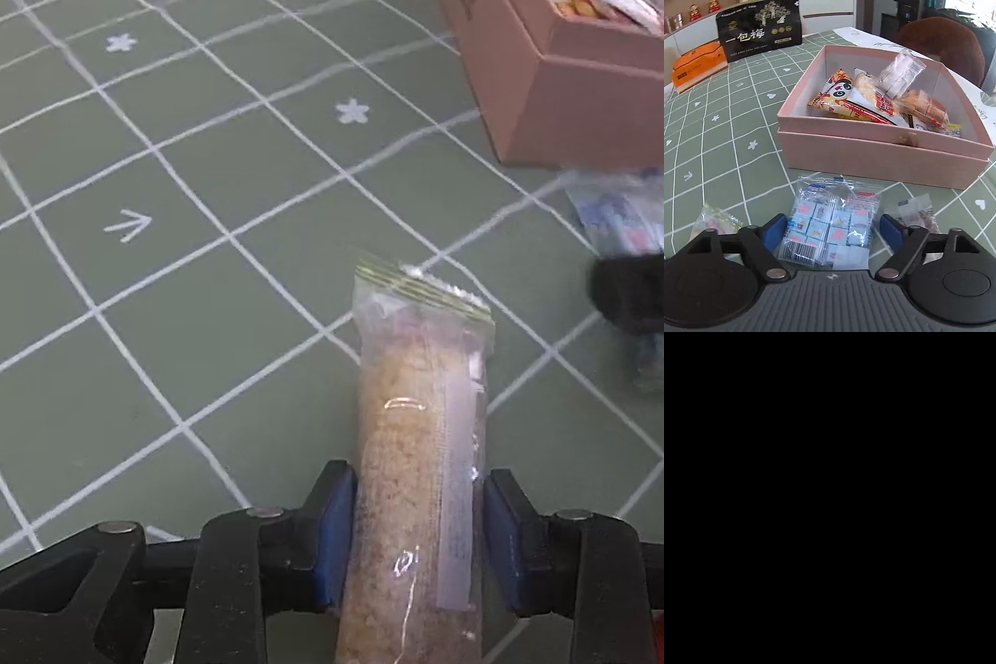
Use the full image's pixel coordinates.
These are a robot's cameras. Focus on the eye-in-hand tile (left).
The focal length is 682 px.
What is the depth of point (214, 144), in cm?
23.6
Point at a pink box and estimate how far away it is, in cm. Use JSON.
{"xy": [650, 86], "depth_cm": 23.4}
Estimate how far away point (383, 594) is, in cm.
12.7
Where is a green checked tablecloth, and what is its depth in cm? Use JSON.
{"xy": [52, 159], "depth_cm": 21.8}
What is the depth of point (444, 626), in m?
0.125
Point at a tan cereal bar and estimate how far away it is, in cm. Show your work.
Position in the image: (419, 449)
Opposite edges: (357, 463), (484, 469)
Span in the image = sqrt((484 - 357)^2 + (469 - 463)^2) = 127 px
True span: about 2.8 cm
Depth = focal length * true span / span in the image = 682 * 2.8 / 127 = 15.0 cm
